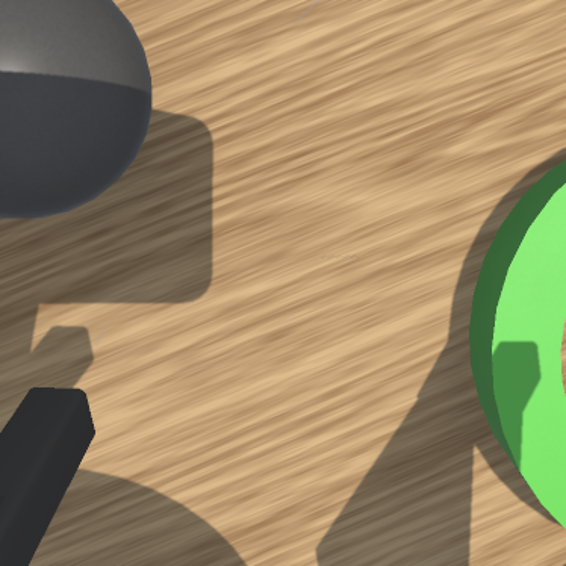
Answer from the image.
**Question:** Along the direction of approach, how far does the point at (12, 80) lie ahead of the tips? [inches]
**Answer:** Depth-wise, along the approach, the point at (12, 80) lies in front of the fingers by 1.4 in.

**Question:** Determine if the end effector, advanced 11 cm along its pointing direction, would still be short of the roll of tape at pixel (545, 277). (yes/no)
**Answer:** no

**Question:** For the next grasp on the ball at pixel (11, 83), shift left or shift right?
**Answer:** With the gripper as reference, the ball at pixel (11, 83) sits to the left.

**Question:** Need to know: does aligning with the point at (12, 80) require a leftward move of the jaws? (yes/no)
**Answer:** yes

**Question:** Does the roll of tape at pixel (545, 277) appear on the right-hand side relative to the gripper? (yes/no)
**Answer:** yes

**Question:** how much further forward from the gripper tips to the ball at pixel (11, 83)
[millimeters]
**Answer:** The approach depth from the fingertips to the ball at pixel (11, 83) is about 36 mm.

